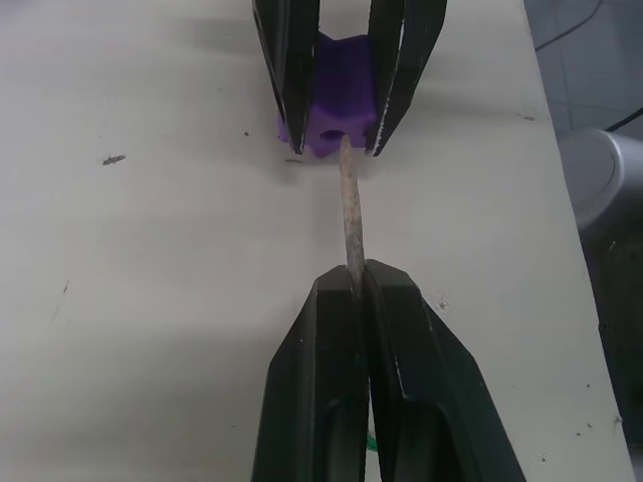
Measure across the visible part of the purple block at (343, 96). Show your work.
Real span ≈ 3.5 cm
Edge pixels: (337, 150), (351, 37)
Span in the image = √((351 − 337)² + (150 − 37)²) = 114 px
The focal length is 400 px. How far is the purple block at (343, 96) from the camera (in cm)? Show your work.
Depth = focal length × real span ÷ span in the image = 400 × 3.5 ÷ 114 = 12.3 cm
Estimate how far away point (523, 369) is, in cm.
11.8
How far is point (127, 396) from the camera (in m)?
0.106
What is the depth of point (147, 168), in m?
0.134
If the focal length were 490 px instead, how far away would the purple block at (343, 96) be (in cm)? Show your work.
Depth = focal length × real span ÷ span in the image = 490 × 3.5 ÷ 114 = 15.0 cm
